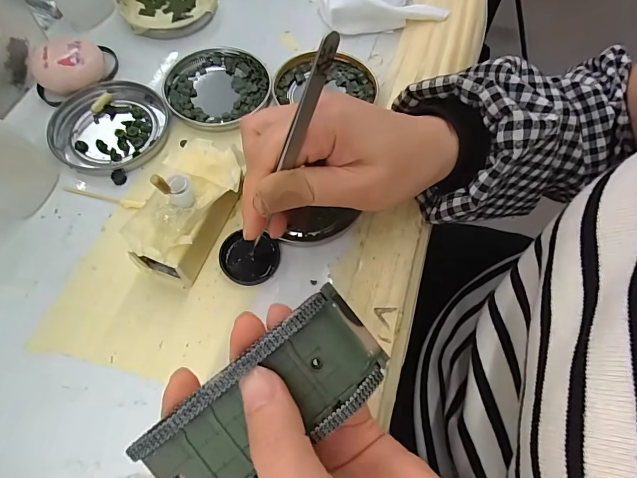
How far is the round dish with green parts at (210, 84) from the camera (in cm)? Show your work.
Endpoints: (162, 88), (270, 88)
Actual size ≈ 8.3 cm
Size in the image = 270 - 162 = 108 px
Focal length ≈ 390 px
Depth = focal length * actual size / size in the image = 390 * 8.3 / 108 = 30.0 cm
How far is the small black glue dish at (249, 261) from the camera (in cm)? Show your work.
Endpoints: (218, 257), (280, 257)
Actual size ≈ 3.8 cm
Size in the image = 280 - 218 = 62 px
Depth = focal length * actual size / size in the image = 390 * 3.8 / 62 = 23.9 cm
